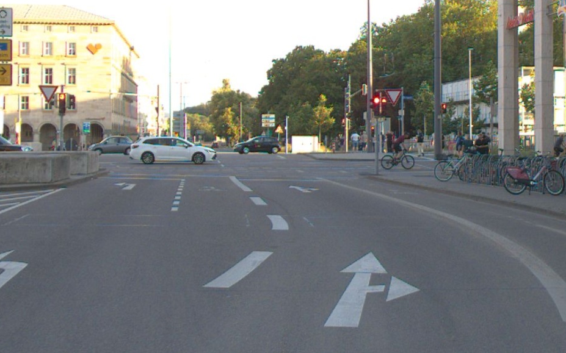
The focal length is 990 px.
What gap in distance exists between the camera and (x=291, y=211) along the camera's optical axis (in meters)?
19.0

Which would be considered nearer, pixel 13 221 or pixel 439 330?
pixel 439 330

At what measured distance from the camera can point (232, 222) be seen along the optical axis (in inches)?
642

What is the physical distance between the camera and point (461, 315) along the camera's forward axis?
7895 mm

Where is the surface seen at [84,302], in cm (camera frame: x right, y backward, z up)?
(-164, -850, -99)

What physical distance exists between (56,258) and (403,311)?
496 cm

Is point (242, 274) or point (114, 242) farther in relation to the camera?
point (114, 242)

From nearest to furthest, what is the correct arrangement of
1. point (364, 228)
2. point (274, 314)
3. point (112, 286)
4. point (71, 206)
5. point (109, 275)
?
point (274, 314), point (112, 286), point (109, 275), point (364, 228), point (71, 206)

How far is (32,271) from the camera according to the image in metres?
10.3

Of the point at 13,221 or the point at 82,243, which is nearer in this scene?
the point at 82,243

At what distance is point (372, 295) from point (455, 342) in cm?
205

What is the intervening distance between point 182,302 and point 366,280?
202 cm

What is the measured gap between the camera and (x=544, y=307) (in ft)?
26.6

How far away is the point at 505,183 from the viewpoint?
25722 mm

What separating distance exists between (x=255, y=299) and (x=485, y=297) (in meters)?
2.02

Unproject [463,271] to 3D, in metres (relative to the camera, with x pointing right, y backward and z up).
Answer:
(1.90, -10.31, -0.96)

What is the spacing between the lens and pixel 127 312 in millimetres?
7937

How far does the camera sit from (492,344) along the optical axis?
6.81 m

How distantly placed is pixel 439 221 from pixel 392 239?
12.0ft

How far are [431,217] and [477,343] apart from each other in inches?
436

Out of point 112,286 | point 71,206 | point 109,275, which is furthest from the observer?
point 71,206

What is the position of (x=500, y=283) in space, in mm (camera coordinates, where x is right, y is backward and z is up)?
(2100, -9473, -992)

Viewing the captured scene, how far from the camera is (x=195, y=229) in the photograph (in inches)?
590
